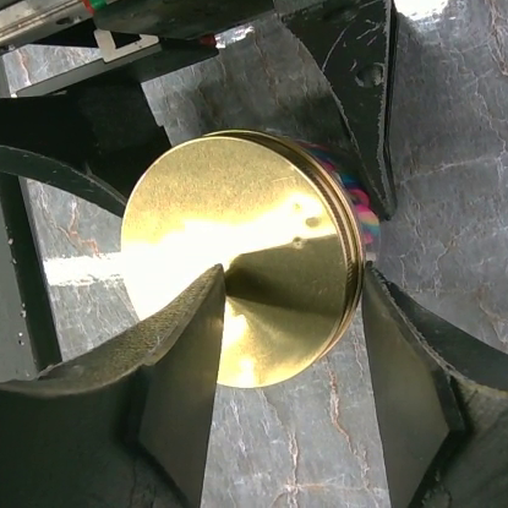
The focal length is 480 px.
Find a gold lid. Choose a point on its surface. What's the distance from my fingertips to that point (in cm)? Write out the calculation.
Where the fingertips would meet: at (294, 282), depth ≈ 14.9 cm
Gold lid: at (241, 201), depth ≈ 14.4 cm
Forward = object depth − fingertip depth = 14.4 − 14.9 = -0.5 cm
Right of the fingertips ≈ -1.6 cm
Down from the fingertips ≈ -2.5 cm
Distance = √(forward² + right² + down²) = √((-0.5)² + (-1.6)² + (-2.5)²) = 3.0 cm
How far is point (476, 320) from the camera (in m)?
0.195
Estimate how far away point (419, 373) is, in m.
0.080
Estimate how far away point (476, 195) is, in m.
0.187
